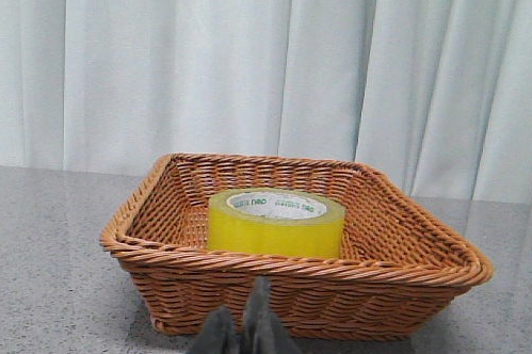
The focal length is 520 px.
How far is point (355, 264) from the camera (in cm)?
30.4
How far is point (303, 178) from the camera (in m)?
0.61
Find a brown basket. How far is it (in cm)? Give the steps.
Position in the image: (406, 277)
Opposite edges: (100, 241), (481, 253)
Span in the image = sqrt((481 - 100)^2 + (253 - 241)^2) = 381 px
True span: about 24.0 cm
Depth = focal length * true span / span in the image = 520 * 24.0 / 381 = 32.8 cm
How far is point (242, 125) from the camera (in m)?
0.77
